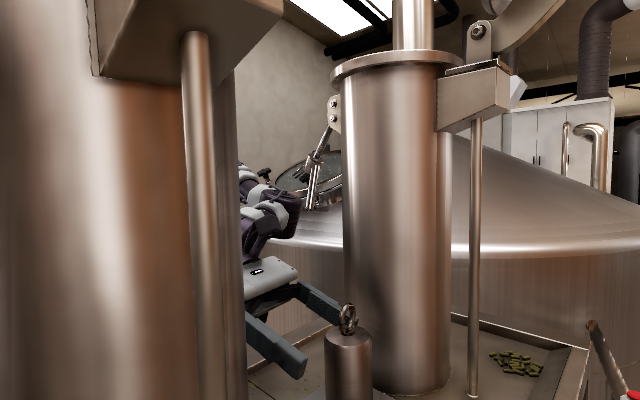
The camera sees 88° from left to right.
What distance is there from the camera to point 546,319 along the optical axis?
1.20 meters

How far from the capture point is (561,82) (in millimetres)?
7261

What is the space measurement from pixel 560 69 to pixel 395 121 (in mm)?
8253

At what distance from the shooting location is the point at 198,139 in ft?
0.48

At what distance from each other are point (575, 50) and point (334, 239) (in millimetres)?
7012

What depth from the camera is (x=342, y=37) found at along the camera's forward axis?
6.12 metres

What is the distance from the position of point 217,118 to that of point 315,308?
0.937ft

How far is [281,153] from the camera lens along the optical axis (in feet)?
19.25

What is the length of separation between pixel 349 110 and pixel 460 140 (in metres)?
1.93

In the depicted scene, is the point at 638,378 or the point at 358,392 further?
the point at 638,378

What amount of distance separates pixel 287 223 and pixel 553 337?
0.52m

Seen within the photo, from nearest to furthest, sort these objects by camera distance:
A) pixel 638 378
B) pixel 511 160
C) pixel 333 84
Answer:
1. pixel 333 84
2. pixel 638 378
3. pixel 511 160

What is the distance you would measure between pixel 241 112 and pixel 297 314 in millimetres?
4368

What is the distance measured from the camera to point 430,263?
0.43m

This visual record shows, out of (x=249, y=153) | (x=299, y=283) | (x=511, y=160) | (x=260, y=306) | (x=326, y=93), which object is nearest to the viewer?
(x=260, y=306)

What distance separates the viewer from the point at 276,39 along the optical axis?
18.649ft

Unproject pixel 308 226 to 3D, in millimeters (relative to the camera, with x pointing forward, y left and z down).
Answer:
(1509, 52, 120)

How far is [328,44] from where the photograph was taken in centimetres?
650.0

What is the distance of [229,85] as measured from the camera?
0.22 m

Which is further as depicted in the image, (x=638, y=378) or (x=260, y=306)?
(x=638, y=378)

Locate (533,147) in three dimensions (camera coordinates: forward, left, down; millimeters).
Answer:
(4387, -2810, -691)

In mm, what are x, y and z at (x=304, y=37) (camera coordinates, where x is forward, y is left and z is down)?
(6151, 286, -2999)

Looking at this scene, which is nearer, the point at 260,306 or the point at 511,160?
the point at 260,306
